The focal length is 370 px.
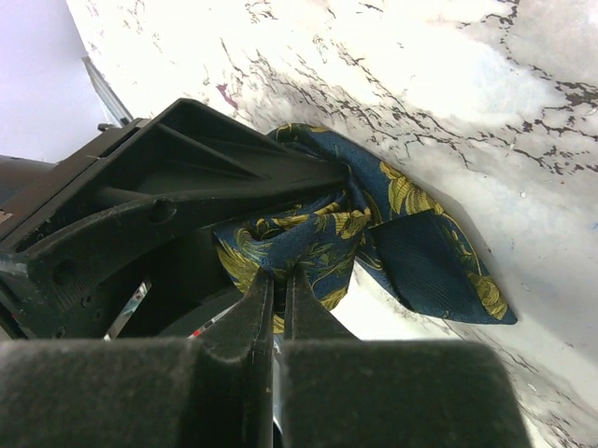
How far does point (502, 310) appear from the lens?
0.412ft

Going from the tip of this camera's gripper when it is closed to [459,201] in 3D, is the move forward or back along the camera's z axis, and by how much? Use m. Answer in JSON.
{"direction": "back", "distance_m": 0.024}

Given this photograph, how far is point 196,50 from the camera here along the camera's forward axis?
0.246 m

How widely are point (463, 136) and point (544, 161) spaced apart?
0.024 meters

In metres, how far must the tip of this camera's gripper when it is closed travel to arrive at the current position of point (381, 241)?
0.042

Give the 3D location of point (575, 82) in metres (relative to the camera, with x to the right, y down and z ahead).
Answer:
(0.062, -0.032, 0.082)

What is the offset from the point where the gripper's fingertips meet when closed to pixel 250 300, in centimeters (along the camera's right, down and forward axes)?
(-0.8, 0.1, -4.4)

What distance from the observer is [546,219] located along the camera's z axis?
0.103 metres

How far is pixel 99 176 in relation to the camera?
12.1 centimetres

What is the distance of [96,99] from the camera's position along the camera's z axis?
760 millimetres

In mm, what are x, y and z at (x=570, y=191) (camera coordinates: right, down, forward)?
(70, -9, 94)

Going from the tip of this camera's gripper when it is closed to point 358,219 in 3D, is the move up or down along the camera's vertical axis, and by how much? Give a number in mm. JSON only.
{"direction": "up", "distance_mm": 22}

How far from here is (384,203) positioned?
14.4 centimetres

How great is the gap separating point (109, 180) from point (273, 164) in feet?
0.209

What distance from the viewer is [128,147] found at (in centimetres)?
13.2

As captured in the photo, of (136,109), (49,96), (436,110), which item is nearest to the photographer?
(436,110)

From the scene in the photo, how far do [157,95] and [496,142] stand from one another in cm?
36.5

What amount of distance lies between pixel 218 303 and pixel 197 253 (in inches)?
1.06

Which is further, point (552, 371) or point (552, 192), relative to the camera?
point (552, 371)

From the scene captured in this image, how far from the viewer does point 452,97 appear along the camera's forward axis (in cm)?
10.9

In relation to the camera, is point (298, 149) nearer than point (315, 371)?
No

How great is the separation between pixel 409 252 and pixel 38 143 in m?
0.858

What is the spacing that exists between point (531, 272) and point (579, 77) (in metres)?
0.059

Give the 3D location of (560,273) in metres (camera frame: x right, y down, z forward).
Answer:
(0.076, 0.014, 0.106)

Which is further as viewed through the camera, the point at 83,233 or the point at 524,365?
the point at 524,365

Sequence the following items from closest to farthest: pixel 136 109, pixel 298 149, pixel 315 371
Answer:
pixel 315 371 → pixel 298 149 → pixel 136 109

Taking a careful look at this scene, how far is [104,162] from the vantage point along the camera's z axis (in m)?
0.125
